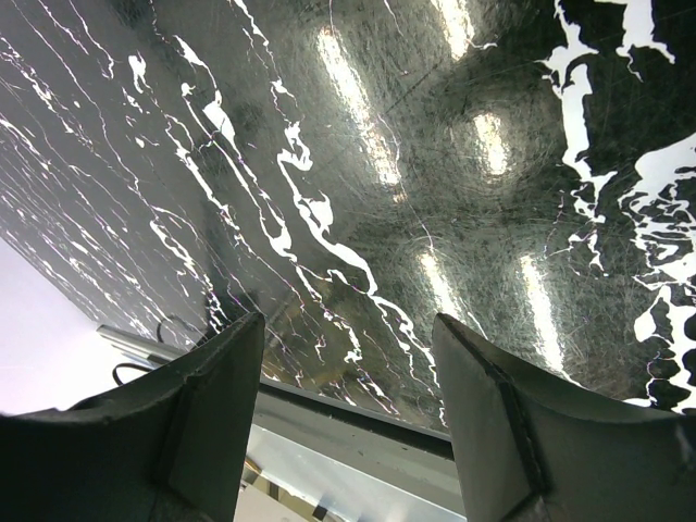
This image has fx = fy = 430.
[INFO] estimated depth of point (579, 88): 0.110 meters
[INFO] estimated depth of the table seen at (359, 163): 0.168 meters
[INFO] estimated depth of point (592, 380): 0.186 meters
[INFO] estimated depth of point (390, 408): 0.328 meters
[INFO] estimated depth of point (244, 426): 0.120 meters
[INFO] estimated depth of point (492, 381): 0.087 meters
